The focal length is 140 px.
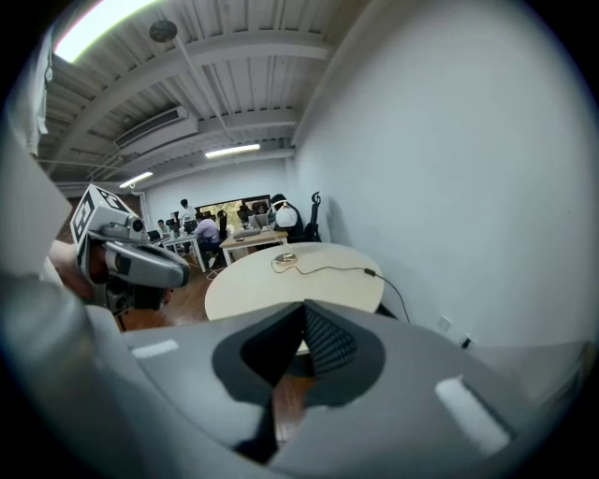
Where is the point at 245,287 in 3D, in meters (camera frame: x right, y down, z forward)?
(-0.285, 0.279, 0.672)

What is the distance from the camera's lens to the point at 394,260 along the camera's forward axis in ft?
3.23

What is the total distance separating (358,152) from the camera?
1167mm

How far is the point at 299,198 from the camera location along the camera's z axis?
372.8 cm

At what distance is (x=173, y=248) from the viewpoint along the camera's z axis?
3.06 meters

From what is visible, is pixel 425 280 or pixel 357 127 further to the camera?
pixel 357 127

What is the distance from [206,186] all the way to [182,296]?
3.27m

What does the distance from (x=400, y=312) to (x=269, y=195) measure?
4145 millimetres

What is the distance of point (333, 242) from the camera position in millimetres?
2107

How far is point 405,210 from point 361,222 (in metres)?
0.54

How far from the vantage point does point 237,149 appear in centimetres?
258.5

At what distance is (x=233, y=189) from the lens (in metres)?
3.91

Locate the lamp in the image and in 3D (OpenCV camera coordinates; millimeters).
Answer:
(285, 217), at (-88, -94, 812)

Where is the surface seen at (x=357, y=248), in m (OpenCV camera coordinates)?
(0.621, 0.165, 1.502)

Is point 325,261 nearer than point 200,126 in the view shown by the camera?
Yes

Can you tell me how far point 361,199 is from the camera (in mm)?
1287

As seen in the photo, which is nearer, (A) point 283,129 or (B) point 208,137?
(B) point 208,137

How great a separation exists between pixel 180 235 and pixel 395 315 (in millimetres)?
3565
